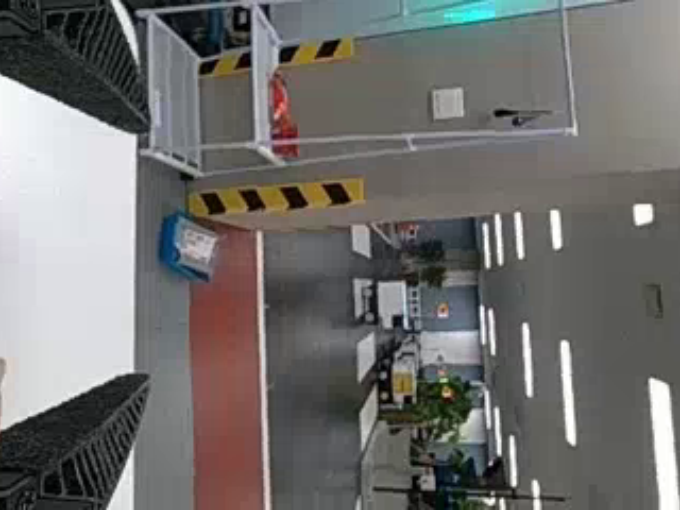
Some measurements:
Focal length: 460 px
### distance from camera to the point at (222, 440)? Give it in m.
2.31

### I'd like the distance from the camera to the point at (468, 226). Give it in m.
11.19

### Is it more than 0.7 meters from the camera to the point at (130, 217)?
No.

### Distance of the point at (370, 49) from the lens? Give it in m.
1.93

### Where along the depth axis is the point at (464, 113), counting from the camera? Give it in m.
1.84

